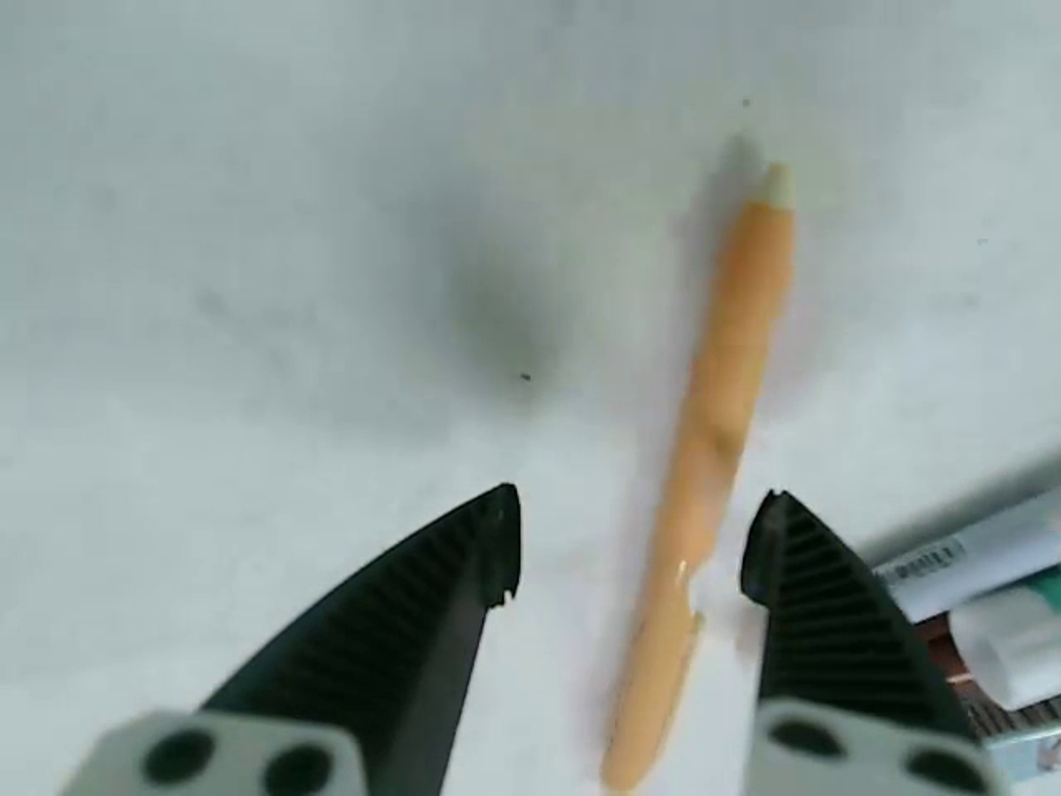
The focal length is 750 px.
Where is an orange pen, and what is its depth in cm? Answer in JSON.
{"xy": [712, 450], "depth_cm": 16.5}
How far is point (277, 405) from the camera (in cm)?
15.4
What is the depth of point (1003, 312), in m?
0.166
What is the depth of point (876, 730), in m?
0.080
